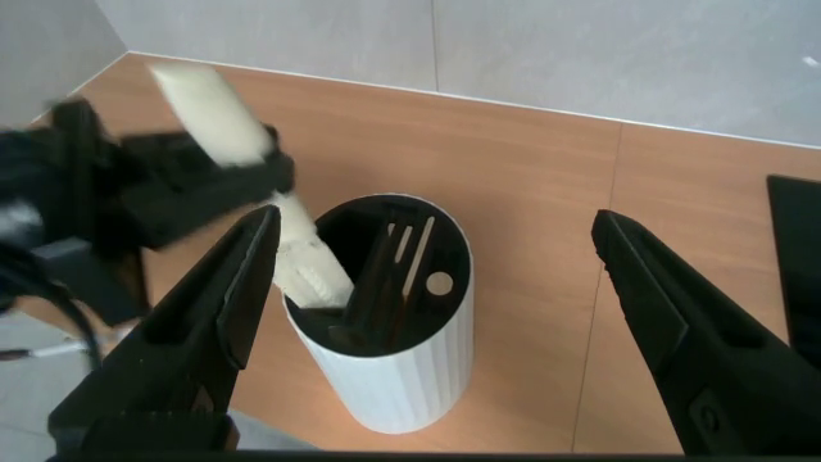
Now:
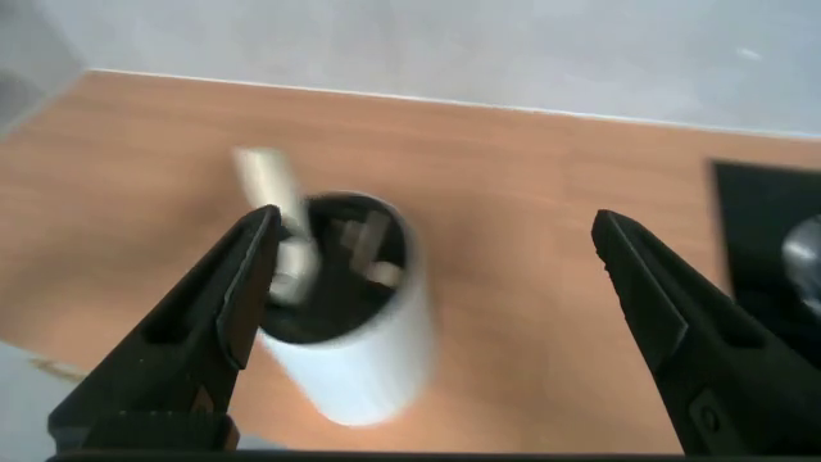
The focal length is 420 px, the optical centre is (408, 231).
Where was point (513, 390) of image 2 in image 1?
[551, 405]
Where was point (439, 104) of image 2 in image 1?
[480, 103]
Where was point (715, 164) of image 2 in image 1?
[769, 179]
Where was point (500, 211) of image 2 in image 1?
[541, 217]
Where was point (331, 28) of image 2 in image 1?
[375, 21]
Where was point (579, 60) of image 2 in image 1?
[633, 65]
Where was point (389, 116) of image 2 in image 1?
[428, 113]
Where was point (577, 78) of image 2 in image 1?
[629, 83]
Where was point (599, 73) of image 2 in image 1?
[653, 79]
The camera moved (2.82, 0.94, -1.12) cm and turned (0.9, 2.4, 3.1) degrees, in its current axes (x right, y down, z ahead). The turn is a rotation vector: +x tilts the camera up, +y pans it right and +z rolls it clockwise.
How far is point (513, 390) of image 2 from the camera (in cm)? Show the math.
Same point in image 1: (551, 405)
Lens distortion: small
Corrected for the turn = (551, 405) rotated by (-0.9, -2.4, -3.1) degrees = (542, 403)
Disparity in x = 542 - 513 = 29 px
Pixels from centre = 542 - 408 = 134 px
Depth = (focal length * move right - pixels from centre * move ahead) / disparity = (420 * 2.82 - 134 * (-1.12)) / 29 = (1184.4 - (-150.08)) / 29 = 1334.48 / 29 = 46.0 cm
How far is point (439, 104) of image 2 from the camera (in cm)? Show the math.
Same point in image 1: (480, 103)
Lens distortion: small
Corrected for the turn = (480, 103) rotated by (-0.9, -2.4, -3.1) degrees = (455, 108)
Disparity in x = 455 - 439 = 16 px
Pixels from centre = 455 - 408 = 47 px
Depth = (focal length * move right - pixels from centre * move ahead) / disparity = (420 * 2.82 - 47 * (-1.12)) / 16 = (1184.4 - (-52.64)) / 16 = 1237.04 / 16 = 77.3 cm
